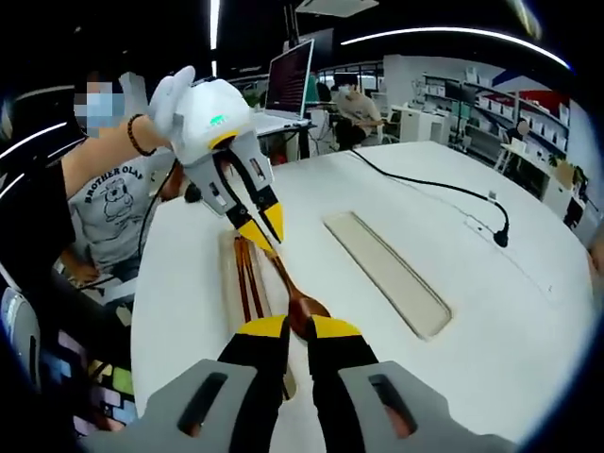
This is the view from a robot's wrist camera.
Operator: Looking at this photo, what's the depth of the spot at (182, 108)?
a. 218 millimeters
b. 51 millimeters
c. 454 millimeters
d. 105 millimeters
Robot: d
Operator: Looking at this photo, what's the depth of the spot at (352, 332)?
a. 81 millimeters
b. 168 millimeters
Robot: a
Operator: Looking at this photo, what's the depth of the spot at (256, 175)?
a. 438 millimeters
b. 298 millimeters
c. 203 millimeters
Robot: c
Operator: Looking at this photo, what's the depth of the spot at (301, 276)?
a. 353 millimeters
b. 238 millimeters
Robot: b
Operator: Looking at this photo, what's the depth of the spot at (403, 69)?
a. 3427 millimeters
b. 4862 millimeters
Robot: a
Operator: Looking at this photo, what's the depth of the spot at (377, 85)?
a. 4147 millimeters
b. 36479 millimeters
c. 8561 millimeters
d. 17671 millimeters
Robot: a
